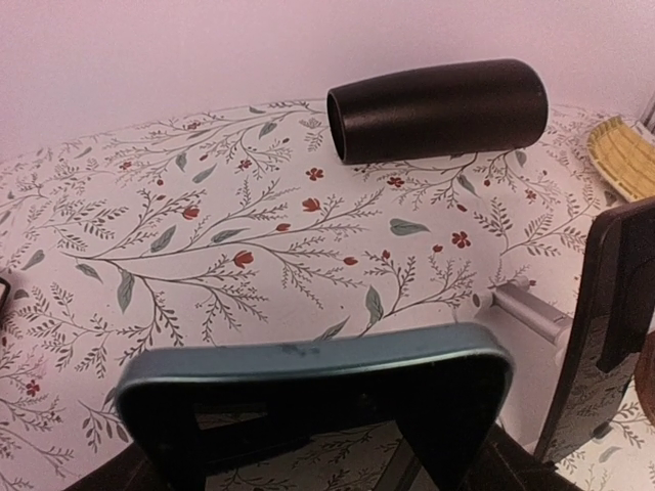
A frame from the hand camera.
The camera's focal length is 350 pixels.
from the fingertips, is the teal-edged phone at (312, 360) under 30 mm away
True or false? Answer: False.
